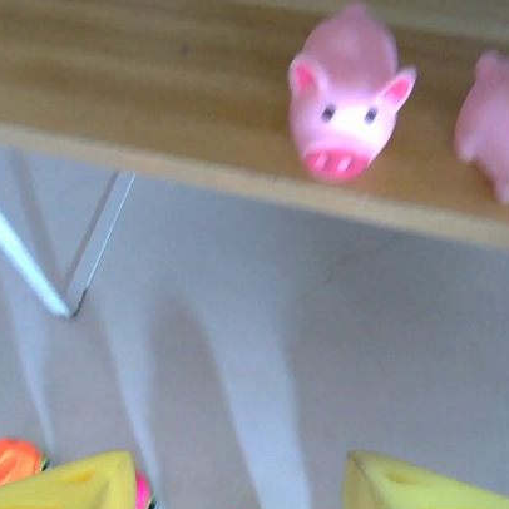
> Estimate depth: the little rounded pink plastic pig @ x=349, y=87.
13.2cm.
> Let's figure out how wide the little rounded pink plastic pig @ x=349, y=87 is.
4.0cm.
